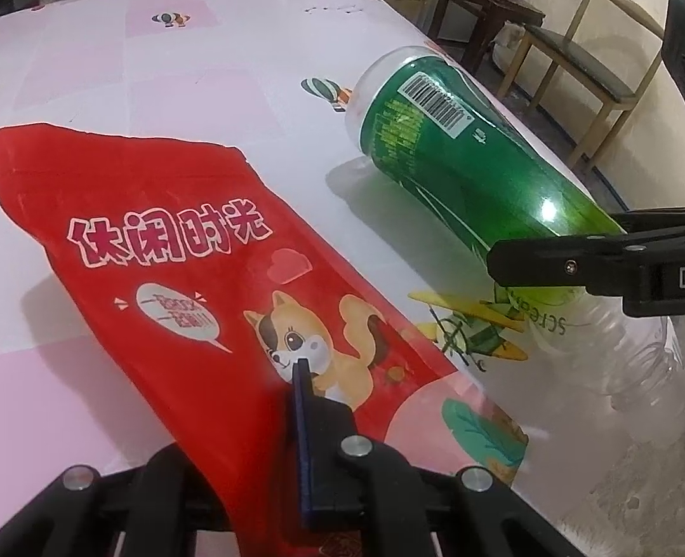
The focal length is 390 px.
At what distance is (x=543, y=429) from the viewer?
16.1 centimetres

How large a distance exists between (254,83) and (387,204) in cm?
14.2

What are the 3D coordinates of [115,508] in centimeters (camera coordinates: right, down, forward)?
(-4.1, 4.5, 5.6)

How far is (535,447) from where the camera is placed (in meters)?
0.155

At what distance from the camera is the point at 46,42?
0.856 ft

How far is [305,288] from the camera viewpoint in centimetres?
16.3

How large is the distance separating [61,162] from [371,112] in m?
0.136

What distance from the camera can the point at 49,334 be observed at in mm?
127

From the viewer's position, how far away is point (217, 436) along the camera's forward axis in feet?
0.258

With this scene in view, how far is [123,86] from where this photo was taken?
0.753ft

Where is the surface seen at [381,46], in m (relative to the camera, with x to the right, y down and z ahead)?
(0.048, -0.236, 0.350)

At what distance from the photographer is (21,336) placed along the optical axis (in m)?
0.122

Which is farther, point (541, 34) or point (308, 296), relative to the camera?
point (541, 34)

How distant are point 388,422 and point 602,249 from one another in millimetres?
101

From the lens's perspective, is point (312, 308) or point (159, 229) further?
point (312, 308)

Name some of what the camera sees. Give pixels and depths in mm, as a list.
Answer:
- red snack bag [163, 254]: 123 mm
- pink table [163, 82]: 239 mm

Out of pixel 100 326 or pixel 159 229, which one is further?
pixel 159 229

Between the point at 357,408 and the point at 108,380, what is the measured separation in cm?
9.5
